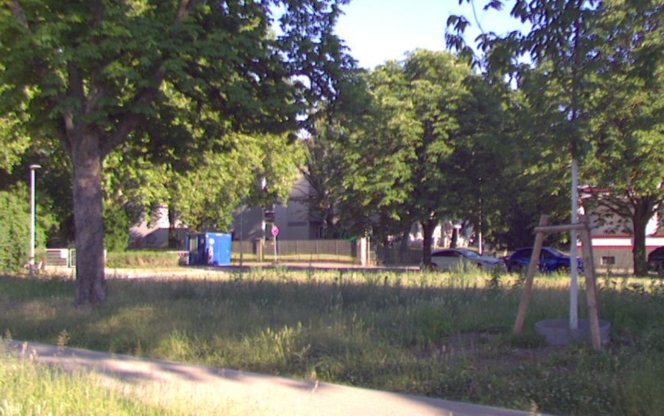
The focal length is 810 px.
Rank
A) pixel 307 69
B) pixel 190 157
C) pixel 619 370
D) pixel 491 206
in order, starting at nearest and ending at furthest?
1. pixel 619 370
2. pixel 307 69
3. pixel 190 157
4. pixel 491 206

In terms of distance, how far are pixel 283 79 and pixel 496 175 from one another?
2346 centimetres

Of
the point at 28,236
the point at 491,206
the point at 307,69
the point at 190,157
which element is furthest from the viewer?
the point at 28,236

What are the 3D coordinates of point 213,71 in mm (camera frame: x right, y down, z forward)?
(-2294, -2577, 15967)

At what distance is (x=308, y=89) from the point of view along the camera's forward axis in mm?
17103

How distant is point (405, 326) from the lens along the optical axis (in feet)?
36.0

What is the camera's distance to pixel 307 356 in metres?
9.24

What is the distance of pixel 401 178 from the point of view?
124ft

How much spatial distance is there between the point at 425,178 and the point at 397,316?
26724mm

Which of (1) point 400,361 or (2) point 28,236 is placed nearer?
(1) point 400,361

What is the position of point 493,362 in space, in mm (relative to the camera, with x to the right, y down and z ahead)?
(1679, 1555, 8314)

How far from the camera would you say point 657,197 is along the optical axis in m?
29.1

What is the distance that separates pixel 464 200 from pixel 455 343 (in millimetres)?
28537

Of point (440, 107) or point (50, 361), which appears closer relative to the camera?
point (50, 361)

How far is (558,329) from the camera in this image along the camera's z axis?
9.10 meters

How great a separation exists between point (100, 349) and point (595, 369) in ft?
22.6

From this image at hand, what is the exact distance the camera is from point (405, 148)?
122 feet

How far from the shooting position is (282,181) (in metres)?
59.9

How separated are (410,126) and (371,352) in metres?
30.2

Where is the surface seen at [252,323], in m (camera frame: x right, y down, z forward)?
(-1.23, 1.74, 12.59)

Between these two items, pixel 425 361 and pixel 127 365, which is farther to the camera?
pixel 127 365

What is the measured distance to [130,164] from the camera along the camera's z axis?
18957 mm

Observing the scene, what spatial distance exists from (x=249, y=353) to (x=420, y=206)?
28741 mm
